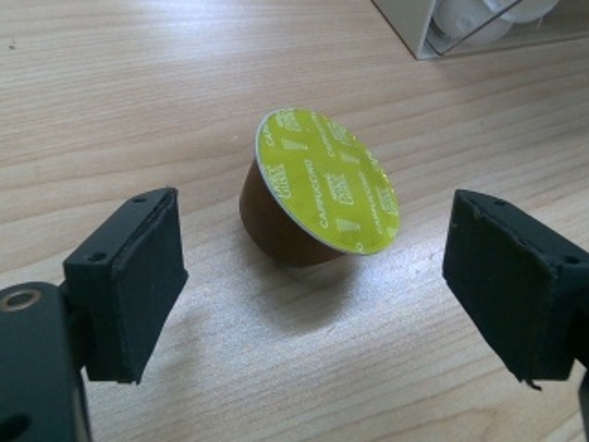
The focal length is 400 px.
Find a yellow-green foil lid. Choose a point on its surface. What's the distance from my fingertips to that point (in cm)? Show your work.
Where the fingertips would meet: pixel (324, 228), depth ≈ 11.2 cm
Yellow-green foil lid: pixel (323, 172), depth ≈ 12.0 cm
Forward = object depth − fingertip depth = 12.0 − 11.2 = 0.8 cm
Right of the fingertips ≈ 0.0 cm
Down from the fingertips ≈ -1.7 cm
Total distance = √(forward² + right² + down²) = √(0.8² + 0.0² + (-1.7)²) = 1.9 cm
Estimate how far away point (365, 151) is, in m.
0.139
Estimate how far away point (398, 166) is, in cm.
17.4
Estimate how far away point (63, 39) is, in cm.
18.5
